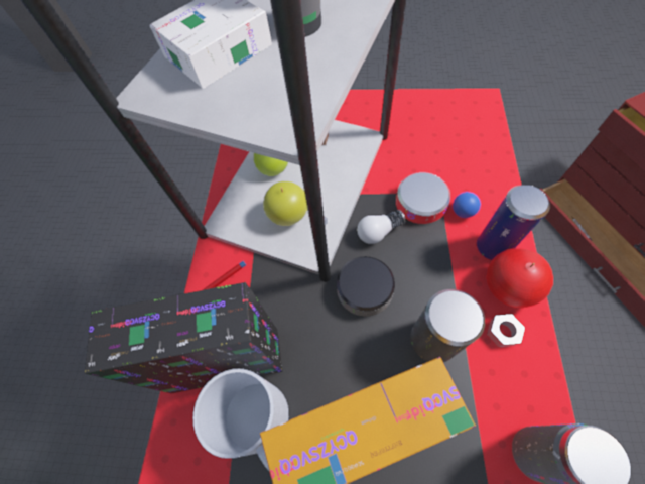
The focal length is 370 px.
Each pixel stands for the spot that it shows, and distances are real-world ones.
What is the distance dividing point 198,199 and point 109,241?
438mm

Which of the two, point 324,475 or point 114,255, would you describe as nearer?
point 324,475

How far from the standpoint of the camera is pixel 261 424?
1.600 feet

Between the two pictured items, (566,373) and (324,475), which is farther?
(566,373)

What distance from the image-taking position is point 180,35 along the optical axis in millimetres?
367

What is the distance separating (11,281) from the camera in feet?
5.348

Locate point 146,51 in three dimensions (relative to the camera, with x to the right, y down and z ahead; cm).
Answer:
(-110.5, -119.4, 232.5)

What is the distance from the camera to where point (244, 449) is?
18.57 inches

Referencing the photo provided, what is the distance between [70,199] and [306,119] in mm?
1976

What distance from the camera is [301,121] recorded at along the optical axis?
0.282 meters

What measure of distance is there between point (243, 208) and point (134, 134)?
24.3 centimetres

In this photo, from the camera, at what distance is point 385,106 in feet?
2.071

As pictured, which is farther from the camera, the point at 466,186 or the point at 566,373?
the point at 566,373

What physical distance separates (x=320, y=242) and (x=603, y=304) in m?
1.474

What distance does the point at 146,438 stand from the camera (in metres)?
1.309

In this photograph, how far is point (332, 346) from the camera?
532mm

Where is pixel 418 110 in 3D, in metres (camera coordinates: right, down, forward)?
(0.191, -0.261, 0.735)
